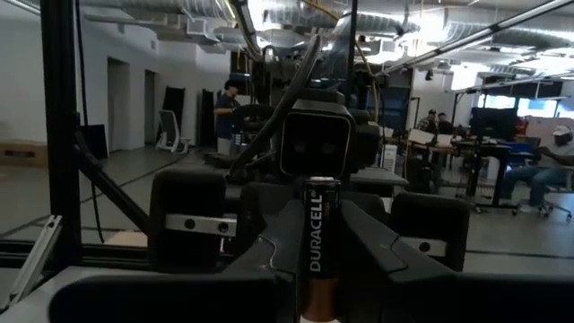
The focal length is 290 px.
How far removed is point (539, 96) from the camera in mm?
4666

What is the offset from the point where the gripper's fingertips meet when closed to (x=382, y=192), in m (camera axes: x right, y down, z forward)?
(0.279, 0.074, 0.796)

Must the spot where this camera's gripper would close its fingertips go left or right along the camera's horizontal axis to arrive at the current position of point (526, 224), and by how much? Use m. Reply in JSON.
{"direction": "right", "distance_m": 2.856}

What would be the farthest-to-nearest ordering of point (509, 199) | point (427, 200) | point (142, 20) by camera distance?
point (142, 20) > point (509, 199) > point (427, 200)

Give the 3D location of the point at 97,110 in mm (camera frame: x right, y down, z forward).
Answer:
(-3270, -884, 4901)

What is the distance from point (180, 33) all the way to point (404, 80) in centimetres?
406.6

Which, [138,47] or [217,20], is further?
[138,47]

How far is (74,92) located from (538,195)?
5027mm

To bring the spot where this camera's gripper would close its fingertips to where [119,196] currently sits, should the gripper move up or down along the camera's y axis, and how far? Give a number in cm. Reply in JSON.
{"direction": "down", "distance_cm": 4.1}

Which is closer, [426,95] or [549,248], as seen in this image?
[549,248]

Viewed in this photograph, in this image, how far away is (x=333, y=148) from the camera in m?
0.195

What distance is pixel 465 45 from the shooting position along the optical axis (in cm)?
421.1

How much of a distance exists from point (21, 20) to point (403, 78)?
6058mm

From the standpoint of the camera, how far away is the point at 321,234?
0.311 ft

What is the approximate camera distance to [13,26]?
4.208 metres

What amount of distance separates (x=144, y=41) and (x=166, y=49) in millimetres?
417

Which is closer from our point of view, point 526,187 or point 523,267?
point 523,267

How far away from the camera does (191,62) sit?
17.119ft

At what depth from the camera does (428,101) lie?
5121 mm

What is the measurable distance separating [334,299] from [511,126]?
468.2cm

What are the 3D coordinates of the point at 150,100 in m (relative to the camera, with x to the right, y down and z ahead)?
(-2.593, -1.168, 5.383)

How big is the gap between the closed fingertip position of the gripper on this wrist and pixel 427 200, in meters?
0.094

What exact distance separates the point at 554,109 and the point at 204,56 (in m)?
5.839

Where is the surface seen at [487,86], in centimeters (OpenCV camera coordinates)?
(332.5, -128.2, 484.4)

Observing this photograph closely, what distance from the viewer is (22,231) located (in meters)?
2.408

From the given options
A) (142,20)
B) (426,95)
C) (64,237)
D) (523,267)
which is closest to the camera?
(64,237)

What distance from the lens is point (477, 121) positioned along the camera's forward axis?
13.167 ft
